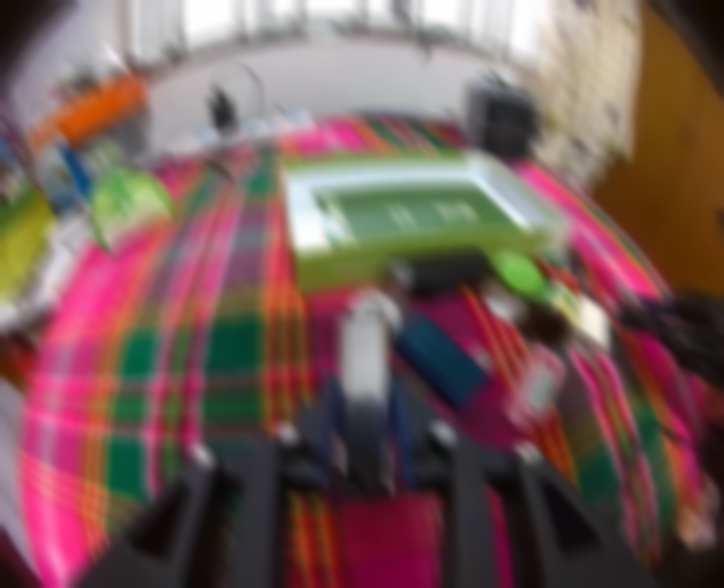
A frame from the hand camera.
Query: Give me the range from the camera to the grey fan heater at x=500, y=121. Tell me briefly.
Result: 27.8 cm or so.
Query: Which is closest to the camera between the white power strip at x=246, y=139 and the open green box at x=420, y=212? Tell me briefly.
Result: The open green box is closer.
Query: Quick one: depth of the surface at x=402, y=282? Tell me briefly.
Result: Roughly 15.3 cm.
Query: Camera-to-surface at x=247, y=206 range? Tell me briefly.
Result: It's roughly 24.1 cm from the lens.
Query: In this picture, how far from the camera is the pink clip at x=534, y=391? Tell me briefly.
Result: I'd estimate 11.4 cm.
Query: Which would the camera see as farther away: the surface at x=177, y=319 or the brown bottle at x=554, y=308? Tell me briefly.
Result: The surface at x=177, y=319.
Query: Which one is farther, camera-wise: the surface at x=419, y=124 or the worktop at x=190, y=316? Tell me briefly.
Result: The surface at x=419, y=124 sits farther back.
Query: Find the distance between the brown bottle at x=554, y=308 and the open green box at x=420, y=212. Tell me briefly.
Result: Estimated: 14.7 cm.
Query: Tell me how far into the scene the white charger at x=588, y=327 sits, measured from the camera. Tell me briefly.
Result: Approximately 14.0 cm.
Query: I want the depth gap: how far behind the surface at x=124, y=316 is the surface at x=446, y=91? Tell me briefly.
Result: The gap is 39.3 cm.
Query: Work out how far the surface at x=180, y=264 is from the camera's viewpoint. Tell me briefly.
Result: It's 19.4 cm away.
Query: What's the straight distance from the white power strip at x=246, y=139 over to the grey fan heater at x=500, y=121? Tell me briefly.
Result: Around 38.7 cm.
